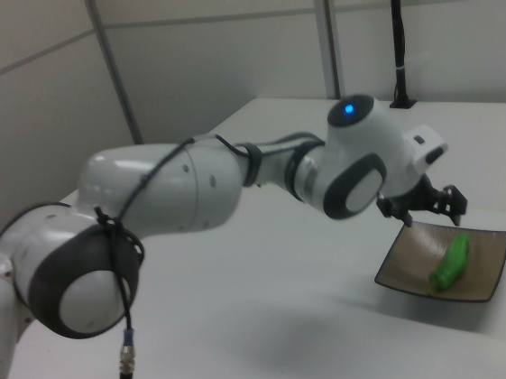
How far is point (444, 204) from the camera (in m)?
0.945
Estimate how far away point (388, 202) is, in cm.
98.1
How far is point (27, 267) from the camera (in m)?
0.548
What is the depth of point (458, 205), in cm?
91.6
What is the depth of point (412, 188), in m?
0.878
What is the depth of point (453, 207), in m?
0.919
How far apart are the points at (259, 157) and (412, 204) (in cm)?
27.4
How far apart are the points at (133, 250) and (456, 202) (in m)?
0.559
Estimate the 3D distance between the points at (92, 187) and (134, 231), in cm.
6.4
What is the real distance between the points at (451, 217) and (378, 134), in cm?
27.4
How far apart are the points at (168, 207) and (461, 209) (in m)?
0.528
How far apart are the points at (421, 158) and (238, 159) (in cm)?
28.5
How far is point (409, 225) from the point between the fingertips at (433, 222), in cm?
4.5
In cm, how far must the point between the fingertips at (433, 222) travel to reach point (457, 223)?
5.1
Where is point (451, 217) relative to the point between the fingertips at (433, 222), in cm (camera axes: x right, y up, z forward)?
1.7, 0.8, -5.6
